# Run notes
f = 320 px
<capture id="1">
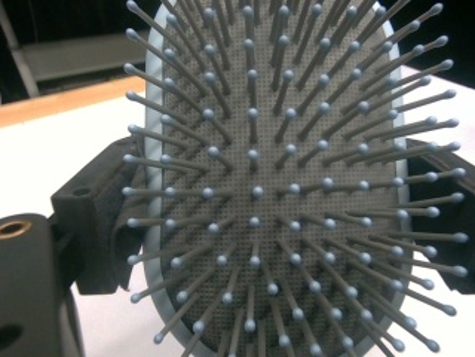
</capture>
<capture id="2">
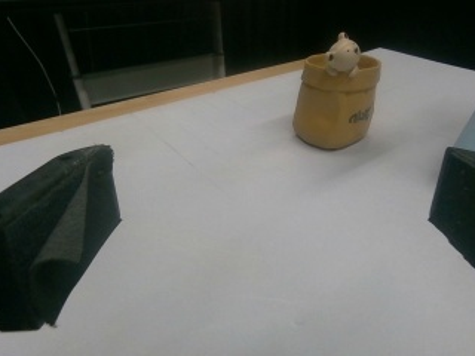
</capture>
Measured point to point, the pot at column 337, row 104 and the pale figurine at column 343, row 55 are 5 cm apart.
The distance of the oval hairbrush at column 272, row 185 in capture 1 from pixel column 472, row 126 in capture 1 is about 40 cm.
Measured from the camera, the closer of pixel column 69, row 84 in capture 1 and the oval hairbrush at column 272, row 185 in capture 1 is the oval hairbrush at column 272, row 185 in capture 1.
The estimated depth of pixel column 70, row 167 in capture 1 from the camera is 29 cm.
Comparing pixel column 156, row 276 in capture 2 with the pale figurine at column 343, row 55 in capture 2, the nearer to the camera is pixel column 156, row 276 in capture 2.
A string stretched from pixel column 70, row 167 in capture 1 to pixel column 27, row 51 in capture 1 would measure 145 cm.
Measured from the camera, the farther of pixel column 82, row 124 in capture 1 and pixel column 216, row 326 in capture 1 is pixel column 82, row 124 in capture 1.
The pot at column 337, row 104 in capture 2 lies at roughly 29 cm from the camera.
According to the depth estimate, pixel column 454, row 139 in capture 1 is 34 cm from the camera.
